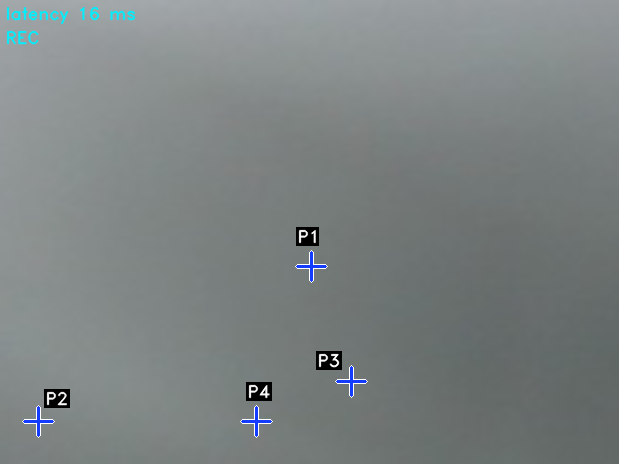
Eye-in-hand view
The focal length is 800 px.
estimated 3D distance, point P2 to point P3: 1.0 inches
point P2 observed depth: 2.5 inches
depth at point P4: 2.5 inches
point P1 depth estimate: 2.4 inches
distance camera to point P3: 2.4 inches
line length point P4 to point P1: 0.5 inches
